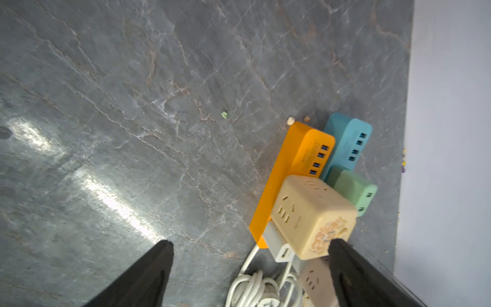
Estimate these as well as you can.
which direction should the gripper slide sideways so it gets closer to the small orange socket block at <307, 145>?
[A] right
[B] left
[A] right
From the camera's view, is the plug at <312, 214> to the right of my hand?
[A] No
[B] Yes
[B] Yes
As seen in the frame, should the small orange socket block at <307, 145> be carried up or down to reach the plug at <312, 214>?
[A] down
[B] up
[A] down
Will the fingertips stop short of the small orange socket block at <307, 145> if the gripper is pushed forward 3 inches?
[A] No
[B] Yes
[B] Yes
